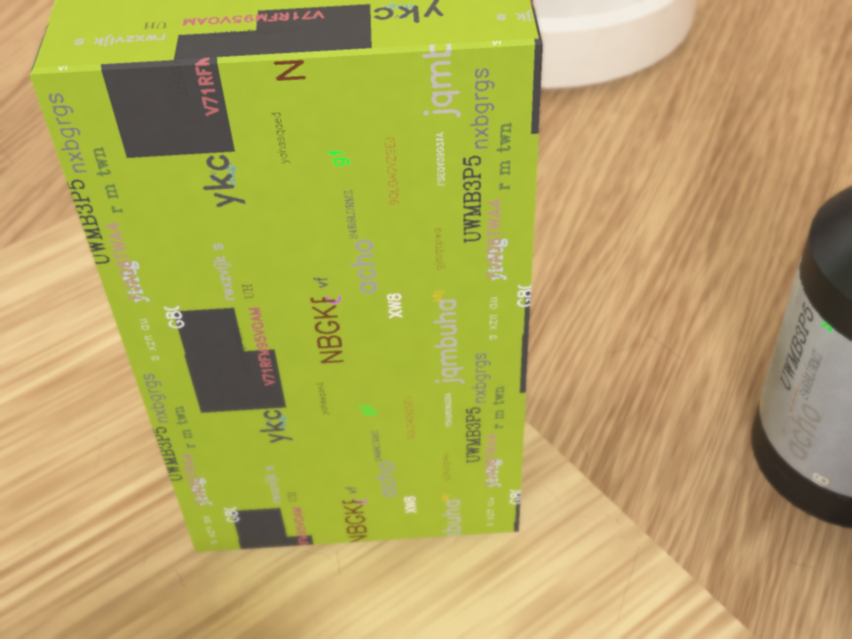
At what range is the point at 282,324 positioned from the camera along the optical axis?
0.251 m

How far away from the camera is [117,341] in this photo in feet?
1.243

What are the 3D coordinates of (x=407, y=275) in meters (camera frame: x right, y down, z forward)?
(-0.004, -0.010, 0.242)

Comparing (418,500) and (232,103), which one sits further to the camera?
(418,500)

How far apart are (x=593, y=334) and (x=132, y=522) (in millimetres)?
162

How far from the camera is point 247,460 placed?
0.943 feet

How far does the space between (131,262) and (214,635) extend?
119 mm

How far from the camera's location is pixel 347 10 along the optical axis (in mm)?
210

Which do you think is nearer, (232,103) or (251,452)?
(232,103)

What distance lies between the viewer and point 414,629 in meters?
0.300

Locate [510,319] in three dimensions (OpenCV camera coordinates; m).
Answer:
(0.020, 0.000, 0.254)

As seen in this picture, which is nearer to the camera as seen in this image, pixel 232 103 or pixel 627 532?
pixel 232 103

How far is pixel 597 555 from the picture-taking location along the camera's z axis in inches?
12.36

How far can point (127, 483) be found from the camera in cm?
33.7

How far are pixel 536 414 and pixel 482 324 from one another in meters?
0.103

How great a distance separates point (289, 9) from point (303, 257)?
53mm

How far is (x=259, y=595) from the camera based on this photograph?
30.9 cm

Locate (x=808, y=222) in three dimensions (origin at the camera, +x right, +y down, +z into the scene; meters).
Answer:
(0.144, -0.036, 0.410)

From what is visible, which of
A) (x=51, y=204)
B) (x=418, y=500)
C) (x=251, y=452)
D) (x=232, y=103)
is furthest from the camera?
(x=51, y=204)

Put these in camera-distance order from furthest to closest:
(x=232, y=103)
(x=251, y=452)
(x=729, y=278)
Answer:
1. (x=729, y=278)
2. (x=251, y=452)
3. (x=232, y=103)

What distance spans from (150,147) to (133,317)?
0.160 ft

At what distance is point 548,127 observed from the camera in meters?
0.456

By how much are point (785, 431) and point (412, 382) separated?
115 mm
